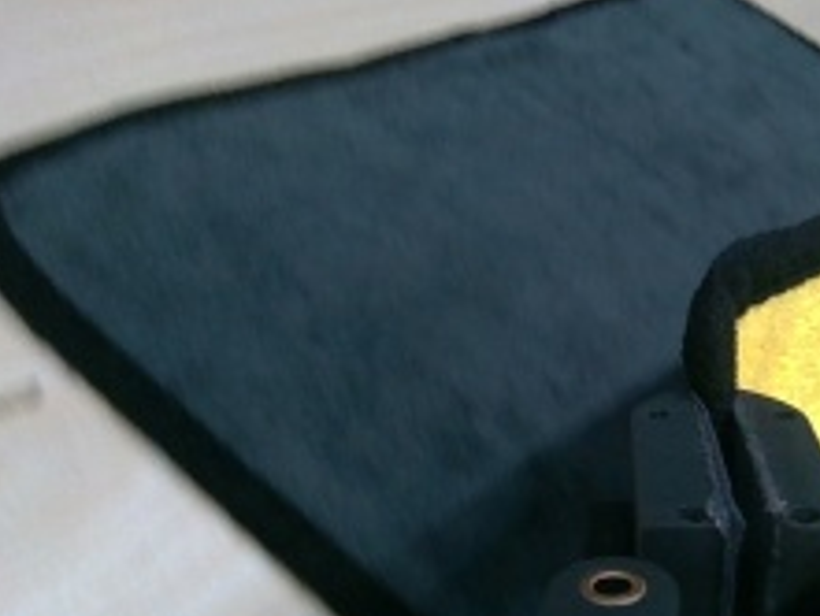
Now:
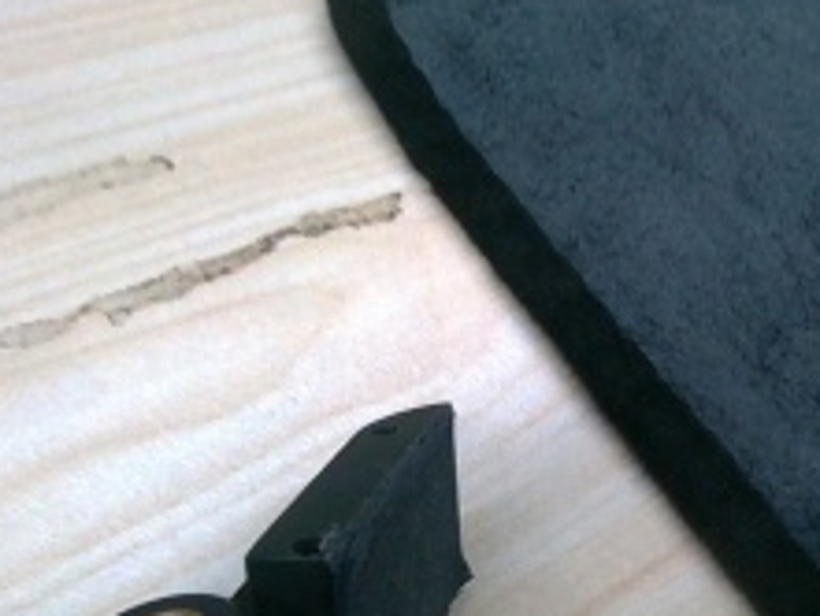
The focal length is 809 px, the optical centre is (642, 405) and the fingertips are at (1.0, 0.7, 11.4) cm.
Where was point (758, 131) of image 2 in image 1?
[325, 290]
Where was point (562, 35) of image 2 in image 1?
[164, 234]
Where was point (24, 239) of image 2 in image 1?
out of view
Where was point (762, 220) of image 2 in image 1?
[328, 353]
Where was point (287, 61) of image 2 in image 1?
out of view
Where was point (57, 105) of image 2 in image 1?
out of view
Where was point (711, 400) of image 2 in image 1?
[303, 491]
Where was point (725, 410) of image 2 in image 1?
[311, 493]
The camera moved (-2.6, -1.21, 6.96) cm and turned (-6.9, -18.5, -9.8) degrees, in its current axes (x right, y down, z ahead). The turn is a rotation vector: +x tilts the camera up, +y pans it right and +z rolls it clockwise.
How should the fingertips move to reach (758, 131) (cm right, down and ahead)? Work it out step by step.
In image 1: (325, 290)
Lens distortion: small
Corrected for the turn = (325, 290) rotated by (6.9, 18.5, 9.8) degrees = (627, 170)
Parallax in x = 627 − 758 = -131 px
Pixels from centre = 627 − 642 = -15 px
Depth = (focal length × move right − pixels from centre × move ahead) ÷ parallax = (809 × (-2.6) − (-15) × 6.96) ÷ (-131) = (-2103.4 − (-104.4)) ÷ (-131) = -1999 ÷ (-131) = 15.3 cm
Right of the camera = (x − centre x) × depth ÷ focal length = (758 − 642) × 15.3 ÷ 809 = 2.2 cm
Down from the camera = (y − centre y) × depth ÷ focal length = (131 − 405) × 15.3 ÷ 809 = -5.2 cm
Offset = (right, down, depth) − fingertips = (2.2, -5.2, 15.3) − (1.0, 0.7, 11.4) = (1.2, -5.9, 3.9) cm
Between the fingers? no
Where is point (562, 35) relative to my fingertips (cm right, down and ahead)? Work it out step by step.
In image 1: (164, 234)
Lens distortion: small
Corrected for the turn = (164, 234) rotated by (6.9, 18.5, 9.8) degrees = (497, 103)
Parallax in y = 103 − 35 = 68 px
Pixels from centre = 103 − 405 = -302 px
Depth = (focal length × move down − pixels from centre × move ahead) ÷ parallax = (809 × (-1.21) − (-302) × 6.96) ÷ 68 = (-978.89 − (-2101.92)) ÷ 68 = 1123.03 ÷ 68 = 16.5 cm
Right of the camera = (x − centre x) × depth ÷ focal length = (562 − 642) × 16.5 ÷ 809 = -1.6 cm
Down from the camera = (y − centre y) × depth ÷ focal length = (35 − 405) × 16.5 ÷ 809 = -7.5 cm
Offset = (right, down, depth) − fingertips = (-1.6, -7.5, 16.5) − (1.0, 0.7, 11.4) = (-2.6, -8.2, 5.1) cm
Between the fingers? no
